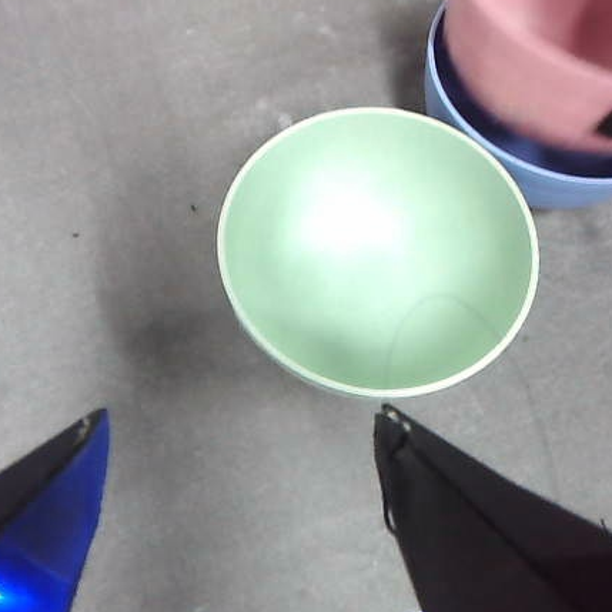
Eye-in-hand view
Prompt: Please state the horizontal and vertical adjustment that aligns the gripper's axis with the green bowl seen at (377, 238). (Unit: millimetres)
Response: 77mm to the right / 30mm down

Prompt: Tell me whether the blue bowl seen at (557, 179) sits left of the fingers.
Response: no

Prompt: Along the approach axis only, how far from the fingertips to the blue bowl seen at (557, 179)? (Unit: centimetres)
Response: 21.0cm

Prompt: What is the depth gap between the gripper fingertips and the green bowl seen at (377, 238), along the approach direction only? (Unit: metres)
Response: 0.263m

